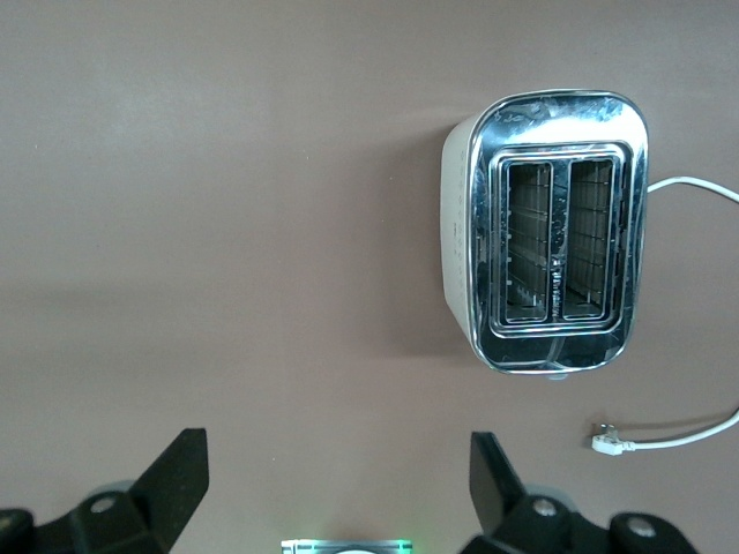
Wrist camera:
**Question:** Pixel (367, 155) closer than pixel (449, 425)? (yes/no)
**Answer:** Yes

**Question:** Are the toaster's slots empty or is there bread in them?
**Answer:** The toaster's slots are empty.

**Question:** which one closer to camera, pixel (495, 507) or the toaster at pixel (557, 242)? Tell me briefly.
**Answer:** Pixel (495, 507) sits closer.

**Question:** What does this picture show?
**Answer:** A two-slot toaster with a shiny metal top sits on a plain surface with its cord and plug to the right, and two dark gripper fingers show at the bottom.

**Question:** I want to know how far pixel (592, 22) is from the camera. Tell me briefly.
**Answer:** It's about 51.2 centimeters away.

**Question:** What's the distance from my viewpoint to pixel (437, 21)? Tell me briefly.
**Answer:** It's 51.1 centimeters away.

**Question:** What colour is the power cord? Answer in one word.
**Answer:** White

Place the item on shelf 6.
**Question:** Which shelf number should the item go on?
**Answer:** Shelf 6

